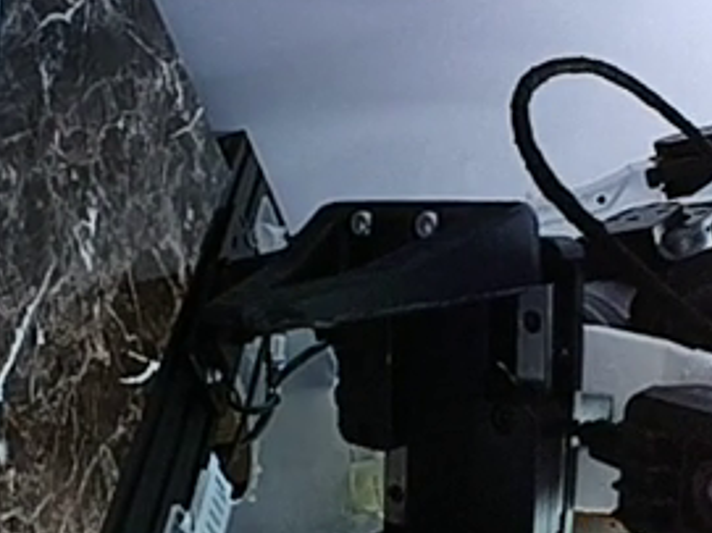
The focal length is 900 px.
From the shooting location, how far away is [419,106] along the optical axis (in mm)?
827

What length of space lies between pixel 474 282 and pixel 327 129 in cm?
65.6

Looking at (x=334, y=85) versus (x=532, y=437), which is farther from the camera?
(x=334, y=85)

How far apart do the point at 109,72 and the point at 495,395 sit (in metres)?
0.441

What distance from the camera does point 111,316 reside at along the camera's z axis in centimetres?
52.7

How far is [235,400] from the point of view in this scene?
667 mm

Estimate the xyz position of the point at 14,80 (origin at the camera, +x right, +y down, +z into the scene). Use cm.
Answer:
(-18.9, -10.5, 47.1)

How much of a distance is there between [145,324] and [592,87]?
494 millimetres

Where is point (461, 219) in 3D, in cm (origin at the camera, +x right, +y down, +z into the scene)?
(2.5, -1.1, 21.3)

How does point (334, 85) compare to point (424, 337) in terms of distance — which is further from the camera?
point (334, 85)

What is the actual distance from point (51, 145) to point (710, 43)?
1.939 ft

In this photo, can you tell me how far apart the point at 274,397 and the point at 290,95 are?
281mm

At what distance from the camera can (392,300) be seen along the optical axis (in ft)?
0.636

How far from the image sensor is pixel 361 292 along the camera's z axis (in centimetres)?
19.0

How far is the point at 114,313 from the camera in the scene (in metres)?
0.533

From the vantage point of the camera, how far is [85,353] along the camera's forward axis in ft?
1.601

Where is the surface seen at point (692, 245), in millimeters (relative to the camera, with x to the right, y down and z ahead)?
(133, -7, 342)

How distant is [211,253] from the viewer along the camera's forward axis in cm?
70.3

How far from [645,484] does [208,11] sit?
2.212 ft

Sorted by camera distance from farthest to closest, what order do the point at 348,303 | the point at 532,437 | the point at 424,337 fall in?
the point at 424,337 → the point at 532,437 → the point at 348,303

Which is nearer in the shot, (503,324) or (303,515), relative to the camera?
(503,324)

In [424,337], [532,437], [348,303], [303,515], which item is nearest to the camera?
[348,303]

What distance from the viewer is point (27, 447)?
415 millimetres
